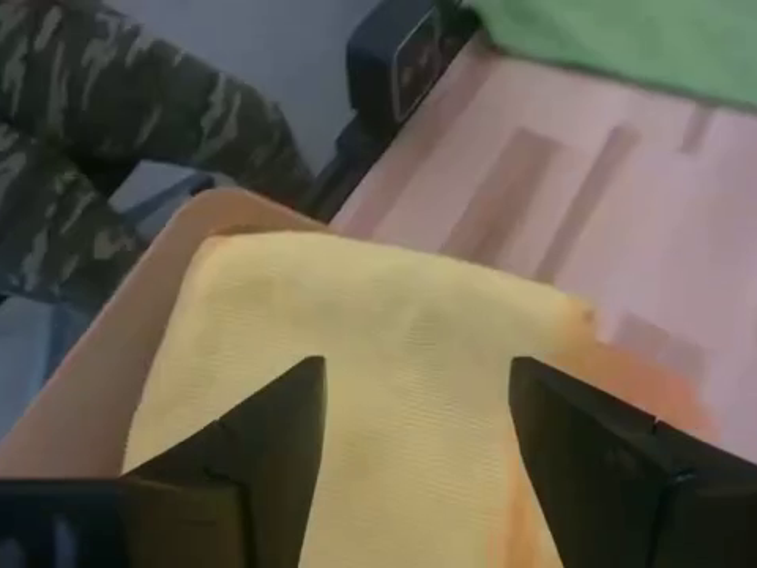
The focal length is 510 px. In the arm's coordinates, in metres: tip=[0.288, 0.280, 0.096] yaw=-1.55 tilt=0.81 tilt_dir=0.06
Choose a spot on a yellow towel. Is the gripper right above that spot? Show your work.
Yellow towel: pixel (418, 321)
Going straight down, the gripper lands at: (410, 425)
Gap right in the picture ≈ 0.003 m
Gap up in the picture ≈ 0.029 m
Picture right, in the arm's axes = (cos(yaw), sin(yaw)) = (cos(-1.55), sin(-1.55)) = (0.021, -1.000)
Picture up, in the arm's axes = (-sin(yaw), cos(yaw)) = (1.000, 0.021)
Move = gap right × picture right + gap up × picture up = 0.003 × (0.021, -1.000) + 0.029 × (1.000, 0.021) = (0.029, -0.002) m
Goal = tip + move = (0.288, 0.280) + (0.029, -0.002) = (0.317, 0.278) m
Length of the move = √(0.029² + (-0.002)²) = 0.029 m
Lined up (within 0.02 m)? 0.029 ≥ 0.02, so no
